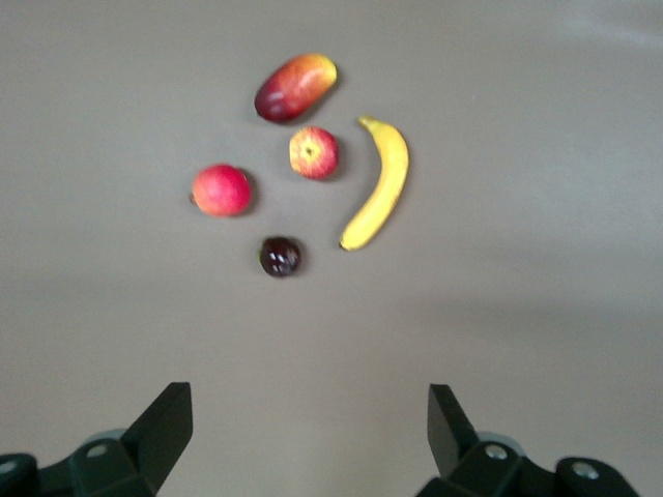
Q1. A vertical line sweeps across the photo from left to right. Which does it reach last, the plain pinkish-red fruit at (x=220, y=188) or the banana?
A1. The banana

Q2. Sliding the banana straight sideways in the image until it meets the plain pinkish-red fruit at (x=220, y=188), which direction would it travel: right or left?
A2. Left

